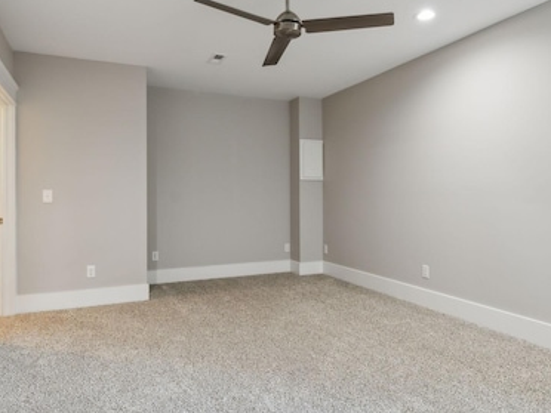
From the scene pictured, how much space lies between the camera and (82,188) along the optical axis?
402 cm

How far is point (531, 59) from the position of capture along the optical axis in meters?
2.99

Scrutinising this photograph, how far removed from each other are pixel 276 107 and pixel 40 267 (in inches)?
137

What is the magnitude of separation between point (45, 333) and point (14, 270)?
2.87ft

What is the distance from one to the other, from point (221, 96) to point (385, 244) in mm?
2821

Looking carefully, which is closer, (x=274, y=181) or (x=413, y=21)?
(x=413, y=21)

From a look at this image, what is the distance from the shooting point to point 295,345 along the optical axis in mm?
2988

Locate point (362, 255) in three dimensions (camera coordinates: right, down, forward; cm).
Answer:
(102, 57, 486)

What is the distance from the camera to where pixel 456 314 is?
11.9 ft

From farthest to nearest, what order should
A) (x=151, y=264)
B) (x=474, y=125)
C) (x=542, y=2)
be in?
1. (x=151, y=264)
2. (x=474, y=125)
3. (x=542, y=2)

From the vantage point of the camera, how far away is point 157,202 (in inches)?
202

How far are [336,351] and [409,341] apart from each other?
1.95 ft

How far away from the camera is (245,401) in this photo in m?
2.17

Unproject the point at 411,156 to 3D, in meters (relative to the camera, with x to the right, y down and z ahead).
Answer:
(1.36, -0.51, 4.13)

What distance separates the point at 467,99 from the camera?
3.50 metres

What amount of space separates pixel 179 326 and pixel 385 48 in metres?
3.04

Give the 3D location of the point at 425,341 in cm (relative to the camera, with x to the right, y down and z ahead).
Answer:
(111, 99, 307)

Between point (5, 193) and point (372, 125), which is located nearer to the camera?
point (5, 193)

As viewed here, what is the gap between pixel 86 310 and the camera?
12.8 feet

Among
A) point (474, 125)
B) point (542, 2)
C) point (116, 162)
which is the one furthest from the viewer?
point (116, 162)

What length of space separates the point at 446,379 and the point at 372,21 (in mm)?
2204

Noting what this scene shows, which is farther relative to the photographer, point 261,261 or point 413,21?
point 261,261

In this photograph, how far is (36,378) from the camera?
8.04ft
